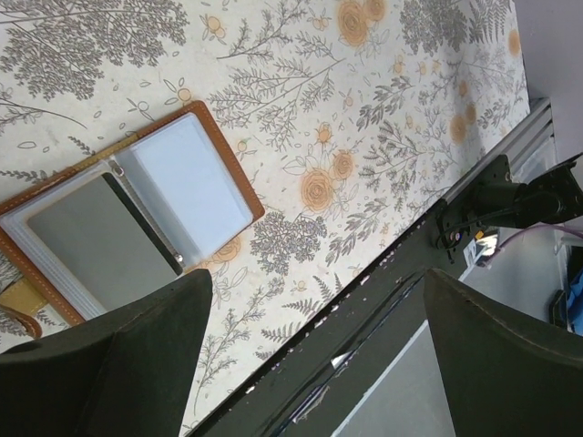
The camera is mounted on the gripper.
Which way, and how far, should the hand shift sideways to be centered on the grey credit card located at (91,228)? left 142 mm
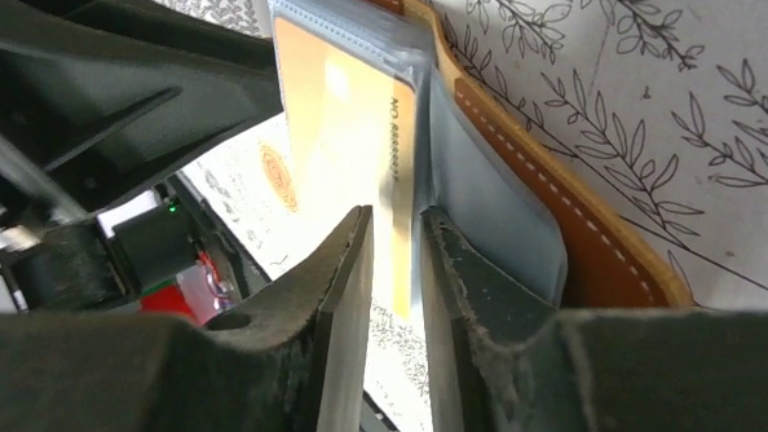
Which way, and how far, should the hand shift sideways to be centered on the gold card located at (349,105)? left 12 mm
